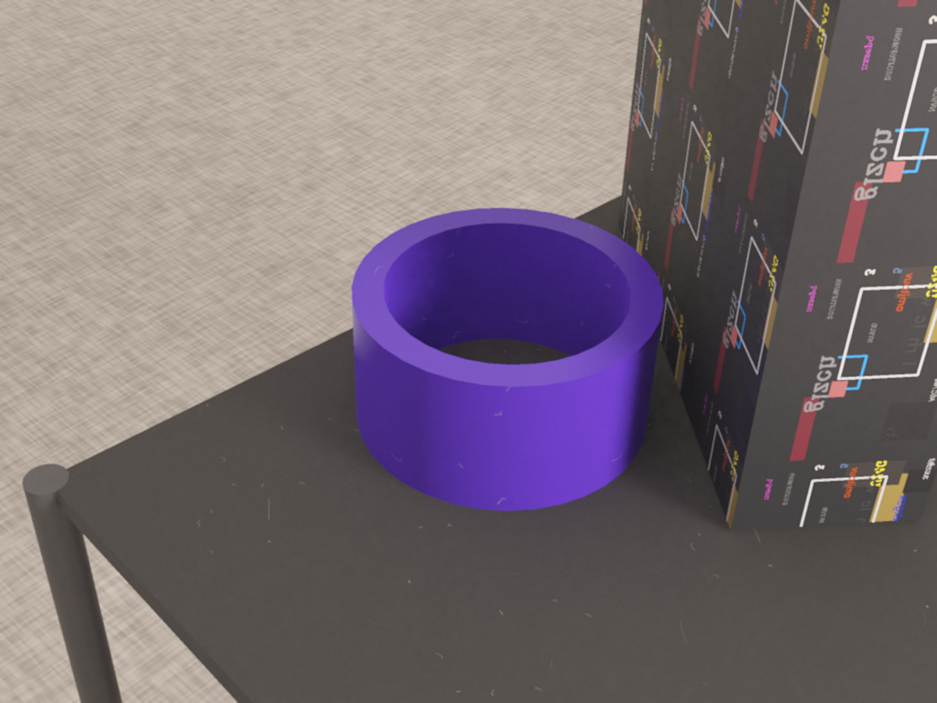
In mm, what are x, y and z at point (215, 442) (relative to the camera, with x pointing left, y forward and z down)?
(80, 401, 29)

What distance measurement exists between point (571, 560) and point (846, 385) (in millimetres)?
91

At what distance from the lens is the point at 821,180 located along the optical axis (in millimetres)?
302

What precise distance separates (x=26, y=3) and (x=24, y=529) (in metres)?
0.869

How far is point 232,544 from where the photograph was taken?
0.366 metres

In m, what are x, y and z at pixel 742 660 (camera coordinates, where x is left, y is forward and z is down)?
(-0.073, 0.337, 0.082)

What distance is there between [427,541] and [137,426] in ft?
1.822

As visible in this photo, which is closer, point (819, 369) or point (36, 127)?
point (819, 369)

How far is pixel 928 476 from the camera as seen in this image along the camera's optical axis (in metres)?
0.368

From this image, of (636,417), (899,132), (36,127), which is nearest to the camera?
(899,132)

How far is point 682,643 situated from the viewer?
1.120ft

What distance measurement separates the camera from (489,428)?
0.360 metres

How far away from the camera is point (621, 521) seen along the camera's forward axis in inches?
14.85

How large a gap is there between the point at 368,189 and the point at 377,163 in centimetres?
4.8

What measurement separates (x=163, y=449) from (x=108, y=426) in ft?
1.661

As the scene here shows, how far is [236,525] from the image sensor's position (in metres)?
0.373

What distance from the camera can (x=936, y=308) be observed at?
33.0 centimetres

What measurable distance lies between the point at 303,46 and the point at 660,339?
102.3 cm

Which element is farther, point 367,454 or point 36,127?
point 36,127

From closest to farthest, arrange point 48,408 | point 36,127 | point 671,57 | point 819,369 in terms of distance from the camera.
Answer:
1. point 819,369
2. point 671,57
3. point 48,408
4. point 36,127

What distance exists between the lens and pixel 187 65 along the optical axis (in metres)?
1.340

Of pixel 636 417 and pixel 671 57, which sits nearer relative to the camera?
pixel 636 417

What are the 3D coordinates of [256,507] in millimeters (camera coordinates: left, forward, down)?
(63, 379, 47)
